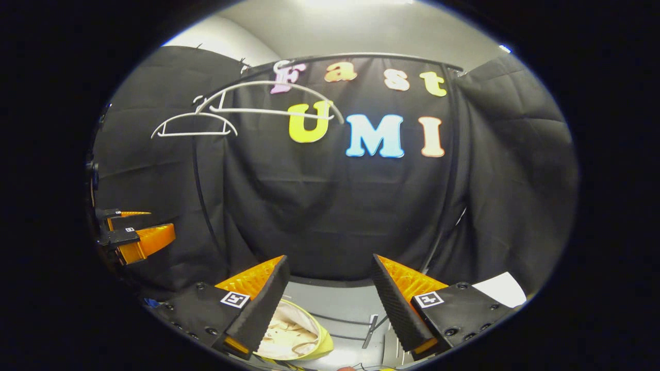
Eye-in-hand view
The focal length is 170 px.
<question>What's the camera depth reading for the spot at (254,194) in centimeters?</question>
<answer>Approx. 105.4 centimeters</answer>
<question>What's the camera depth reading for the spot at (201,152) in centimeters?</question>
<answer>Approx. 84.9 centimeters</answer>
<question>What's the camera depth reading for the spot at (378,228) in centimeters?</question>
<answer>Approx. 101.8 centimeters</answer>
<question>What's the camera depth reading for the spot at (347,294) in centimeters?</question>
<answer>Approx. 96.6 centimeters</answer>
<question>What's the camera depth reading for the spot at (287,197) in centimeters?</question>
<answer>Approx. 103.0 centimeters</answer>
